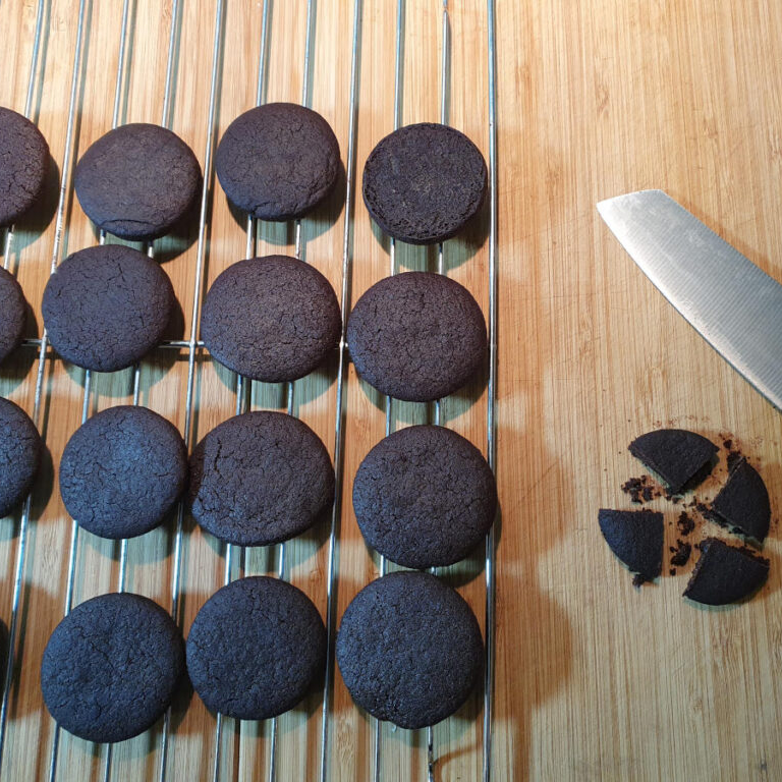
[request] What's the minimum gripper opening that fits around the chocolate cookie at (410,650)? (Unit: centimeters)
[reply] roughly 5.8 cm
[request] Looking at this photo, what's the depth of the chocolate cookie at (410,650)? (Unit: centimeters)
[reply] roughly 35.3 cm
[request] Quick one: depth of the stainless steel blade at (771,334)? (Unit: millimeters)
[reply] roughly 379 mm
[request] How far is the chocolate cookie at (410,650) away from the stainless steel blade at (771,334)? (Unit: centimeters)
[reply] roughly 18.6 cm
